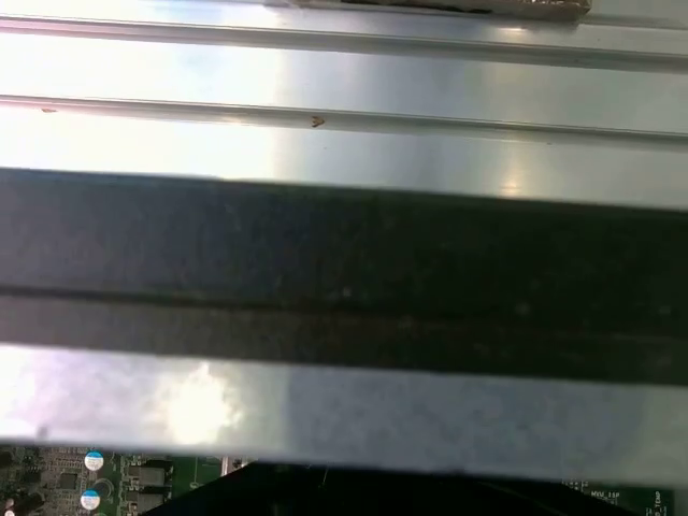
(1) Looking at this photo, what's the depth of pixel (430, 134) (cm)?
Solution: The camera is 21 cm from pixel (430, 134).
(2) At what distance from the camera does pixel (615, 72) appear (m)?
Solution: Close to 0.21 m.
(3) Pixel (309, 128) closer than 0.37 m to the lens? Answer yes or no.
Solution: yes
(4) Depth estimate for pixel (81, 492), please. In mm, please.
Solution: Around 173 mm.
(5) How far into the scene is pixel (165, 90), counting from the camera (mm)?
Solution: That's 206 mm.
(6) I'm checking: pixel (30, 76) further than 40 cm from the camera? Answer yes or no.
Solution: no
